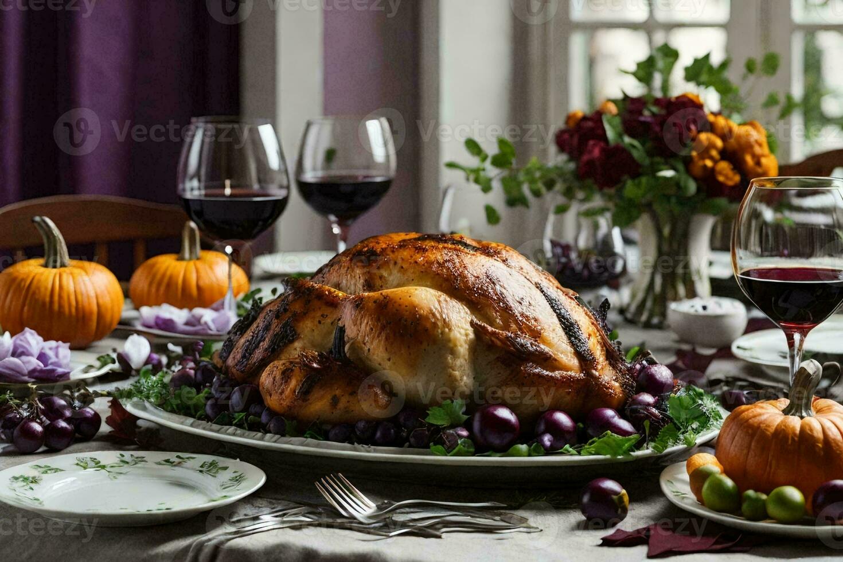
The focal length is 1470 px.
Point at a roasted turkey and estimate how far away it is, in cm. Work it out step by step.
Location: (426, 335)
Edges: (231, 335), (605, 335)
Span in the image = 605 - 231 = 374 px
Physical span: about 32.9 cm
Depth = focal length * physical span / span in the image = 1470 * 32.9 / 374 = 129.3 cm
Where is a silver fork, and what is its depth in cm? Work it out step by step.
Location: (366, 506)
Edges: (322, 495), (504, 506)
Span in the image = sqrt((504 - 322)^2 + (506 - 495)^2) = 182 px
Physical span: about 14.4 cm
Depth = focal length * physical span / span in the image = 1470 * 14.4 / 182 = 116.3 cm
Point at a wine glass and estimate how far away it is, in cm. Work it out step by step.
Location: (231, 182)
Edges: (230, 118), (235, 312)
Span in the image = sqrt((235 - 230)^2 + (312 - 118)^2) = 194 px
Physical span: about 21.8 cm
Depth = focal length * physical span / span in the image = 1470 * 21.8 / 194 = 165.2 cm
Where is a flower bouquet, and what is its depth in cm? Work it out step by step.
Location: (651, 168)
Edges: (491, 222), (795, 105)
Span in the image = sqrt((795 - 491)^2 + (222 - 105)^2) = 326 px
Physical span: about 42.0 cm
Depth = focal length * physical span / span in the image = 1470 * 42.0 / 326 = 189.4 cm
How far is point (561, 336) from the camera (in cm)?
130.3
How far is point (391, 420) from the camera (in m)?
1.25
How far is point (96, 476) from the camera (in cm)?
120.4
